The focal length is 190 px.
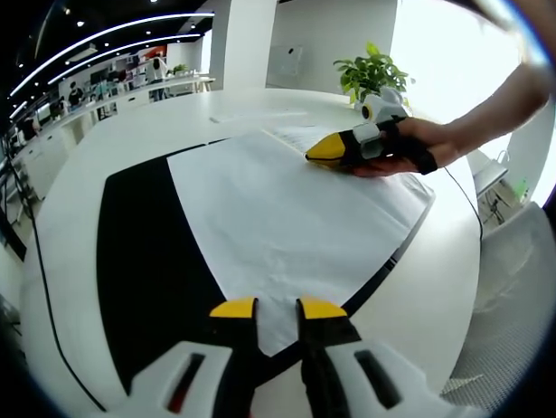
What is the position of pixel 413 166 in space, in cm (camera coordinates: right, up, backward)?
(19.0, 6.0, -21.4)

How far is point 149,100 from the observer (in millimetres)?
1500

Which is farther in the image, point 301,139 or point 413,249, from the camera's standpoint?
point 301,139

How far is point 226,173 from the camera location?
0.767 feet

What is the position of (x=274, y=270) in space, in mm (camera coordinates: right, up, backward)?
(-3, -47, -142)

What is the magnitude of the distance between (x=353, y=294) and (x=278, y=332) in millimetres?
65

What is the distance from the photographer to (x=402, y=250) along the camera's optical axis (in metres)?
0.172

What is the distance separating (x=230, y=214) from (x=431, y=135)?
281 mm

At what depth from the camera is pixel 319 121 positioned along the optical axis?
1.592 ft

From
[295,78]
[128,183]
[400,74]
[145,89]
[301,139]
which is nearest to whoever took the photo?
[128,183]

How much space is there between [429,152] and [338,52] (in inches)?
114.13

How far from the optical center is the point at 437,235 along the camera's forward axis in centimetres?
19.4

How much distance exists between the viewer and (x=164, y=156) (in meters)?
0.265

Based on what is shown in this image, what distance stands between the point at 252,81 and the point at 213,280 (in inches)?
122.22

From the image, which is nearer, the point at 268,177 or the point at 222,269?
the point at 222,269

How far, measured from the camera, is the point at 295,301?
0.408 feet

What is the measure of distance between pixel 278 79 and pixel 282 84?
0.451 ft

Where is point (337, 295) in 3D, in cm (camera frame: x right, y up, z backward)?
(4.6, -6.6, -13.0)

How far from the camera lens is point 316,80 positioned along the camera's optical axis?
2449 millimetres

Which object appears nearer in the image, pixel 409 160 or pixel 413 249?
pixel 413 249

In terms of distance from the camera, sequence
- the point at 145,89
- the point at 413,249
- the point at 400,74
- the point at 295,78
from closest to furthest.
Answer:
the point at 413,249
the point at 400,74
the point at 145,89
the point at 295,78

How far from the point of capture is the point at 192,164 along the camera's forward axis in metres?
0.246

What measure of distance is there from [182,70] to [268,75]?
2515 mm
